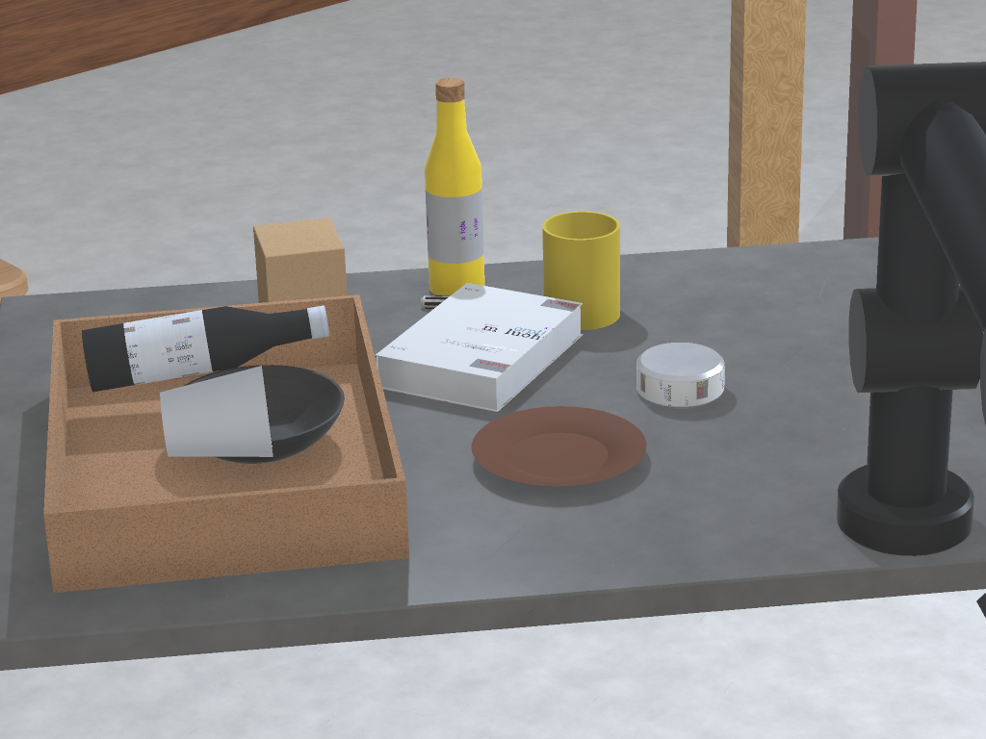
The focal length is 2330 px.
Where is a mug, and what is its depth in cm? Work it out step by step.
Location: (583, 265)
Edges: (581, 212), (581, 329)
Apparent size = 329 - 212 = 117 px
Actual size ≈ 12.7 cm
Depth = focal length * actual size / apparent size = 2330 * 12.7 / 117 = 252.9 cm
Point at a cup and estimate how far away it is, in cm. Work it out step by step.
Location: (218, 417)
Edges: (162, 424), (266, 411)
Apparent size = sqrt((266 - 162)^2 + (424 - 411)^2) = 105 px
Actual size ≈ 9.1 cm
Depth = focal length * actual size / apparent size = 2330 * 9.1 / 105 = 201.9 cm
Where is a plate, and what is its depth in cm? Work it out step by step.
Location: (558, 445)
Edges: (471, 445), (645, 445)
Apparent size = 645 - 471 = 174 px
Actual size ≈ 16.0 cm
Depth = focal length * actual size / apparent size = 2330 * 16.0 / 174 = 214.3 cm
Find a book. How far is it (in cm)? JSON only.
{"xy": [480, 346], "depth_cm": 228.9}
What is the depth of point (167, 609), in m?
1.922
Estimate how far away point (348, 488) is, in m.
1.951
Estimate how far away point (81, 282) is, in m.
4.324
